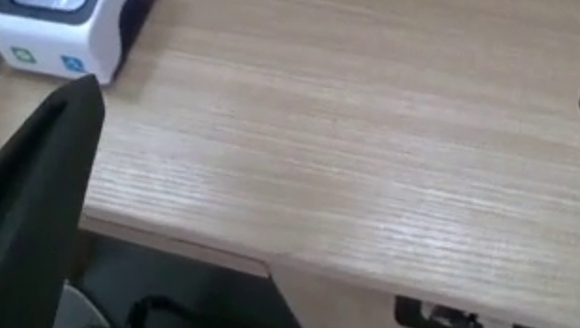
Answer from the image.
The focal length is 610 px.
The z-distance from the camera to pixel (197, 119) is 0.459 metres.
Seen from the camera, pixel (388, 238) lies at a depth of 0.407 metres.
Pixel (313, 158) sits 0.436 metres from the camera.
Pixel (171, 182) sits 0.439 metres from the camera.
In camera coordinates, pixel (290, 21) has a depth of 0.488 metres.
The photo places pixel (152, 207) at a depth of 0.432 metres.
In the real scene, pixel (290, 21) and pixel (171, 182) are separated by 0.162 metres, point to point.
Between pixel (152, 207) and pixel (313, 158), the distance is 0.118 metres.
